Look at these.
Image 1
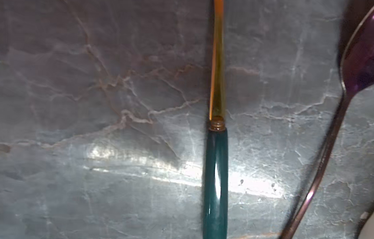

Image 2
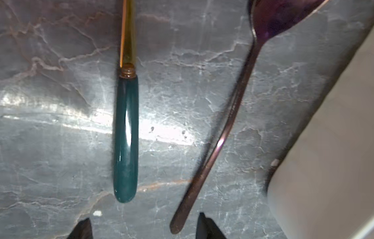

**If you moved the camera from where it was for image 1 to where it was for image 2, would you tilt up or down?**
Down.

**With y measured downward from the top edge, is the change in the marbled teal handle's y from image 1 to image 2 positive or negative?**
Negative.

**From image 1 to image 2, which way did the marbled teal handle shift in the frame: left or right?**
Left.

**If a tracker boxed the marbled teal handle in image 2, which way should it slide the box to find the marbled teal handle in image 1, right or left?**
Right.

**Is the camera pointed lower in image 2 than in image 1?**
Yes.

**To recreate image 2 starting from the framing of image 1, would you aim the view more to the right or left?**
Right.

